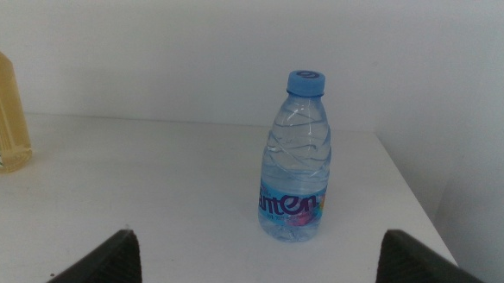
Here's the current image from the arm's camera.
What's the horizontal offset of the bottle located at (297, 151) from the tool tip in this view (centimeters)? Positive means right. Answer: +4.5
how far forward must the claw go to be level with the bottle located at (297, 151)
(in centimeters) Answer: 23.0
